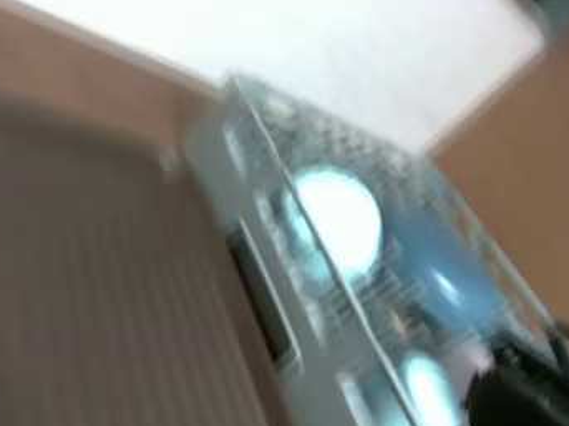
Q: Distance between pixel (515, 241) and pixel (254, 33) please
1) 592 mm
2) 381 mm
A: 1
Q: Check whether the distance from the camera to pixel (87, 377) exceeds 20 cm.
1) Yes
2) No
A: 1
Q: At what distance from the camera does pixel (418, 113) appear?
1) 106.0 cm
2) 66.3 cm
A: 1
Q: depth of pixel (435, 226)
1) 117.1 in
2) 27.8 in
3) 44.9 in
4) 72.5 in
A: 2
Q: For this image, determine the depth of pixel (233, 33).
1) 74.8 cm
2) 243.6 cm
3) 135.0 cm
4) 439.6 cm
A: 1
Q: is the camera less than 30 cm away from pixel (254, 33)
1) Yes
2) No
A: 2
